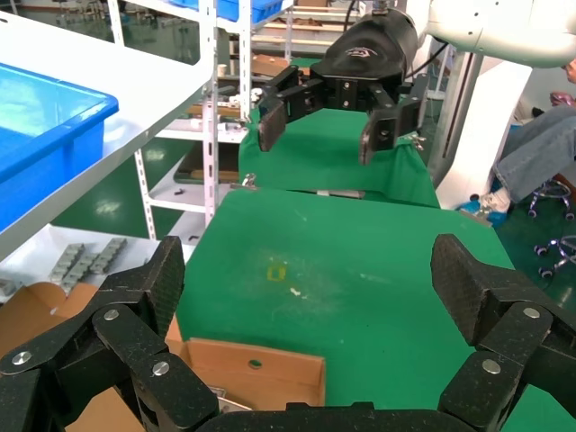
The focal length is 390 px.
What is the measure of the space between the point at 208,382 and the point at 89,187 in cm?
28.3

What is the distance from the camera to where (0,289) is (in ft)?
2.304

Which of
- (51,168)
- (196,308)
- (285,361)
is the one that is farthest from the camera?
(196,308)

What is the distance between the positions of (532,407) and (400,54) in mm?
467

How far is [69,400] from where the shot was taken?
0.098 meters

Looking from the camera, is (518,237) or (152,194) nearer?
(152,194)

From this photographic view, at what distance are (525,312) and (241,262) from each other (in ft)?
2.009

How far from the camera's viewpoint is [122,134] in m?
0.480

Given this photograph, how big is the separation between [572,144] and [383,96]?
5.742 feet

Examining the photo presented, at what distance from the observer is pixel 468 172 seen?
183.3cm

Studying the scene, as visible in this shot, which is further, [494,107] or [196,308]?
[494,107]

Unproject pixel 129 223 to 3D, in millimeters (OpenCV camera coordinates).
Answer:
(-830, 40, 2027)

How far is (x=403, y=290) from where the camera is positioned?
0.665 metres

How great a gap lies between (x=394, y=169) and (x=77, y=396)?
4.285ft

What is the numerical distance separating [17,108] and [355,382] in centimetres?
52.0

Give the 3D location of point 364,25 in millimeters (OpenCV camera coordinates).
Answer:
(72, -178, 368)

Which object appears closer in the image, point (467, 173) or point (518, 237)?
point (467, 173)

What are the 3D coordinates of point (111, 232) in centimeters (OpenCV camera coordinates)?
(-89.7, 8.5, 196.4)

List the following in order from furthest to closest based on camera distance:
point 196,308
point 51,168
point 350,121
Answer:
point 350,121 > point 196,308 > point 51,168

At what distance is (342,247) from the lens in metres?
0.750

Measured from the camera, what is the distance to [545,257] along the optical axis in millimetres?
2089

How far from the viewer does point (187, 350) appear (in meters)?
0.494

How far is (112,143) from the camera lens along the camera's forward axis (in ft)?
1.500
